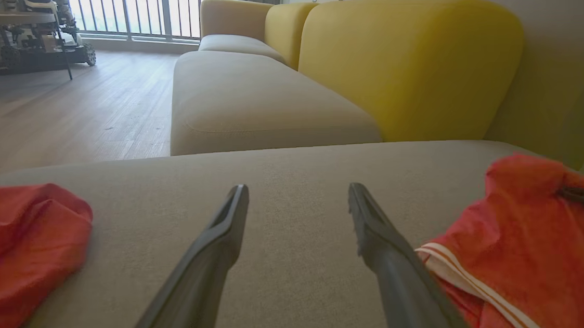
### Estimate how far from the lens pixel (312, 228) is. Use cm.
26.0 cm

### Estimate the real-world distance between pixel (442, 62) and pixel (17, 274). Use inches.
31.0 in

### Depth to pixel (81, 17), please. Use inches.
99.2 in

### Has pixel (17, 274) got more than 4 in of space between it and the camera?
yes

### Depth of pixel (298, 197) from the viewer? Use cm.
29.8 cm

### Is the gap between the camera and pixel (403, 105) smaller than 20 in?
no

